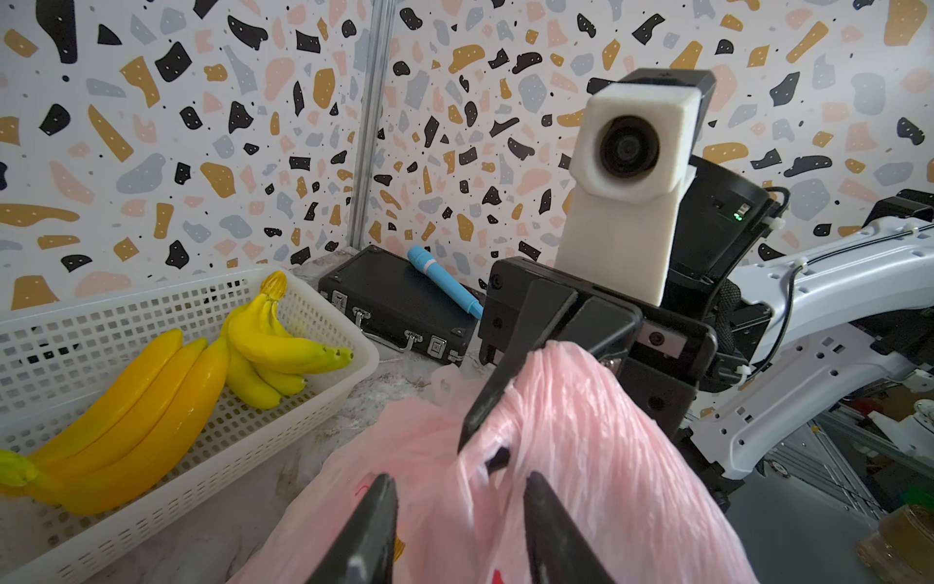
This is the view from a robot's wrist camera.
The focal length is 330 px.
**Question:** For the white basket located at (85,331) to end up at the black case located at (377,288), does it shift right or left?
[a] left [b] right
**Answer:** [b]

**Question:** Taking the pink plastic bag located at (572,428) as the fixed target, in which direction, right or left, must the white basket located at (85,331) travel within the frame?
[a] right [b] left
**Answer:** [a]

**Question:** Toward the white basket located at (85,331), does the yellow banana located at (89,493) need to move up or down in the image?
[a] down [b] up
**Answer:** [b]

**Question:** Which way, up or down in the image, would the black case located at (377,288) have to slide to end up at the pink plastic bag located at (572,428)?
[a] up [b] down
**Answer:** [b]

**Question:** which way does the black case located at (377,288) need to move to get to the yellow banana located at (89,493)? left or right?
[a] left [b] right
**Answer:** [a]

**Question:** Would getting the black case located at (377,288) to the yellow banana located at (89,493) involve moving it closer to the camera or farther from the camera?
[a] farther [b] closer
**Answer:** [b]

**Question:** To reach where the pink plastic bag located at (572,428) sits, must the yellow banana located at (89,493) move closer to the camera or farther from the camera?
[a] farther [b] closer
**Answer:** [b]

